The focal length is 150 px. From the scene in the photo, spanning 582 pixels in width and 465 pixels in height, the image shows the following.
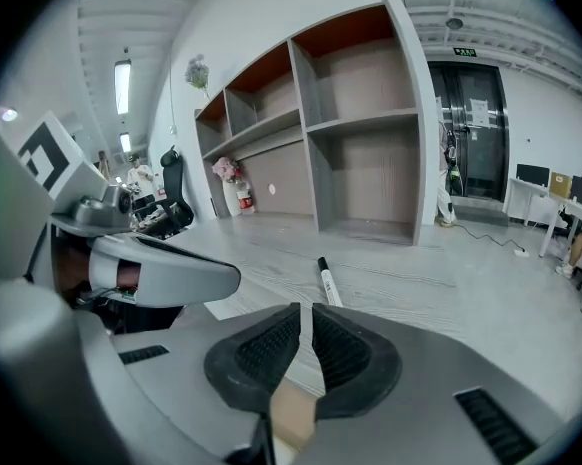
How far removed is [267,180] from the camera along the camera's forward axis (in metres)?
0.653

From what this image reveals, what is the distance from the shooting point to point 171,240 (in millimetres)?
619

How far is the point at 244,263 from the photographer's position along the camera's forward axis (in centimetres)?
33.6

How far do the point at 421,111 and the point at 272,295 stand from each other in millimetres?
417

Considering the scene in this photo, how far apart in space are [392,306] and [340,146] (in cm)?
43.0

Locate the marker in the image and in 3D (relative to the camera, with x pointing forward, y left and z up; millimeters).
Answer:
[326,279], at (225, -55, -74)

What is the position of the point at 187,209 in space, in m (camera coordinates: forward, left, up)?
(1.372, 1.051, 0.228)

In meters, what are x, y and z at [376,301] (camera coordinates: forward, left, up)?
(0.179, -0.117, -0.096)

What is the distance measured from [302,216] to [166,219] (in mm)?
1298

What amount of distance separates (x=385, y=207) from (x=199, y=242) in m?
0.642

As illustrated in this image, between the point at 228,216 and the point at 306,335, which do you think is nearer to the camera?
the point at 306,335

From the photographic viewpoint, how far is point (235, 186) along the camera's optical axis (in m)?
0.725

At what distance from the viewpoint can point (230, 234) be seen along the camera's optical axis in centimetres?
53.7

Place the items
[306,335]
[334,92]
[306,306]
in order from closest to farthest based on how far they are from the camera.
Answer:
[306,335]
[306,306]
[334,92]

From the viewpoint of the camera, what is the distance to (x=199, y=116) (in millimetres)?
573

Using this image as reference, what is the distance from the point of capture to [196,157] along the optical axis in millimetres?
1063

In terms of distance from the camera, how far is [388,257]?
257 mm

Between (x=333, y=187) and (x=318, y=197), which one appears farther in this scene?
(x=333, y=187)
